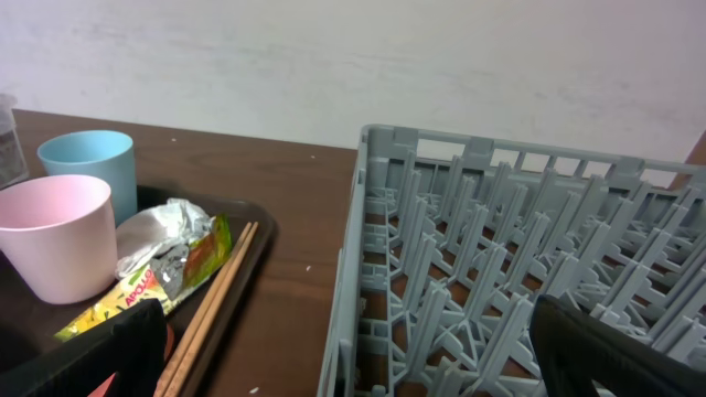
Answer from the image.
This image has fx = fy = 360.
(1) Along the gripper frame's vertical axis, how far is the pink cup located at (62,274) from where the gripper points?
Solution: Down 3.4 inches.
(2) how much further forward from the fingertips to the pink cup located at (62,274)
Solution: Around 5.4 inches.
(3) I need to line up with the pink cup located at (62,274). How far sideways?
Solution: Left 8.2 inches.
